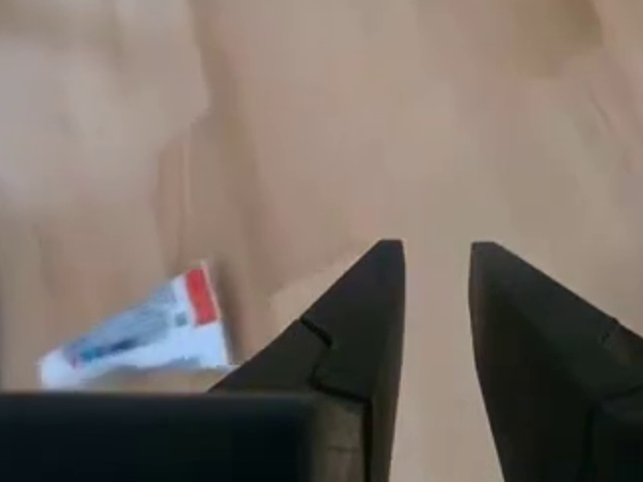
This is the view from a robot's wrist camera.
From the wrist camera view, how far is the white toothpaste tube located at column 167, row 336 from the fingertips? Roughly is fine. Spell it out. One hundred fifty-four millimetres
